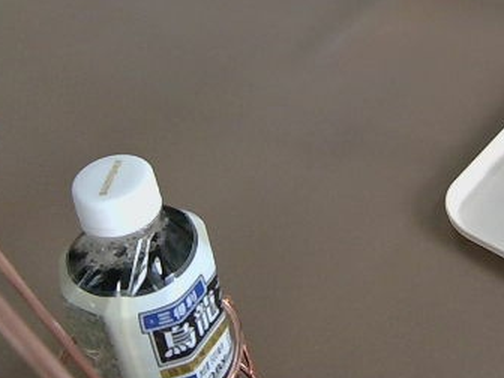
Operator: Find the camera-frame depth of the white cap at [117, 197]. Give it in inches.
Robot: Roughly 10.2 in.
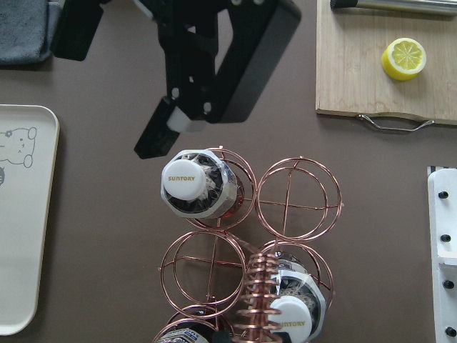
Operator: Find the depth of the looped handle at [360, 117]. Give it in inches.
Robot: Roughly 19.4 in.
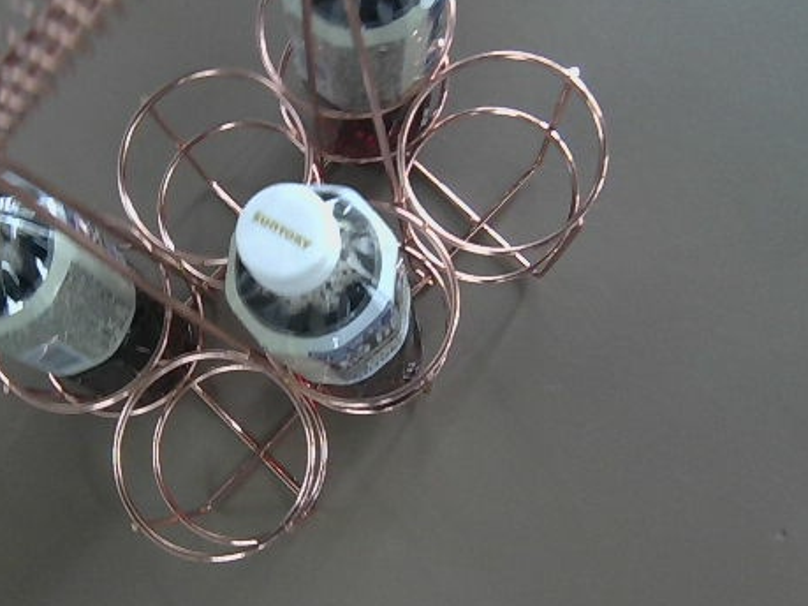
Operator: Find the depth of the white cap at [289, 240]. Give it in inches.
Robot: Roughly 9.9 in.
